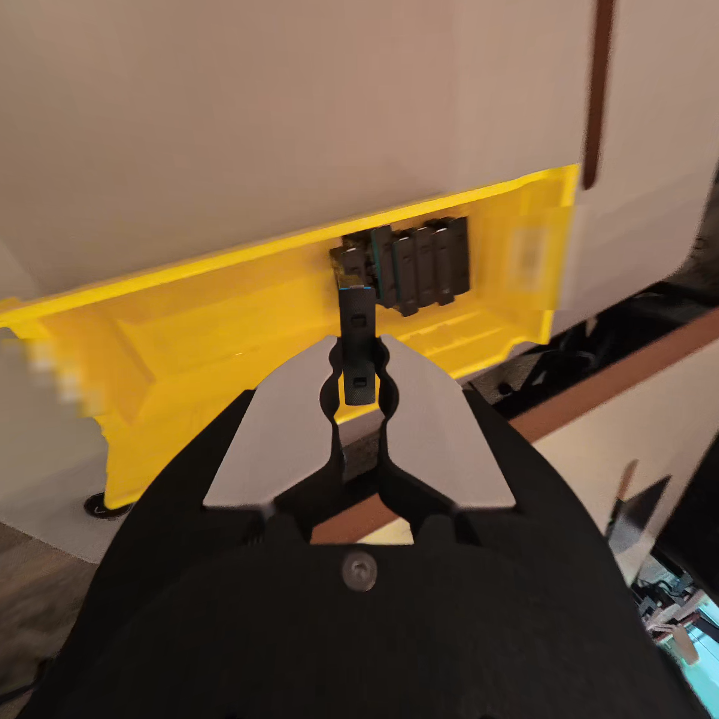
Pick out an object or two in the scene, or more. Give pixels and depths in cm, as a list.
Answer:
- long yellow plastic bin [233, 342]: 23.7 cm

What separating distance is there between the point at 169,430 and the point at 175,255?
0.377 feet

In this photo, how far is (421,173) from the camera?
0.745 feet

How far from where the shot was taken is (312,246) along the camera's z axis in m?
0.22

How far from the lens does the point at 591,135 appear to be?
0.839 feet

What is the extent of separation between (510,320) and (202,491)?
0.727 feet

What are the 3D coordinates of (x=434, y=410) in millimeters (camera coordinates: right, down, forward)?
(22, 15, 87)

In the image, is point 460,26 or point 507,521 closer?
point 507,521

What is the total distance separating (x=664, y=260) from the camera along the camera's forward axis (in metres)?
0.36

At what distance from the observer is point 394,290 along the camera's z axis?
0.22m

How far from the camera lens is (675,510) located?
61.5cm

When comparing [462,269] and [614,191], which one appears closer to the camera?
[462,269]

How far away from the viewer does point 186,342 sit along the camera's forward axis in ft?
0.74

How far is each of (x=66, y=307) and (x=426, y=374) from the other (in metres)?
0.13

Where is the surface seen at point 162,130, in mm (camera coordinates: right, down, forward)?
(-112, -130, 171)

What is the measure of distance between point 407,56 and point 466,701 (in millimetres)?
281

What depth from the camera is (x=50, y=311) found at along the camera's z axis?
0.11m
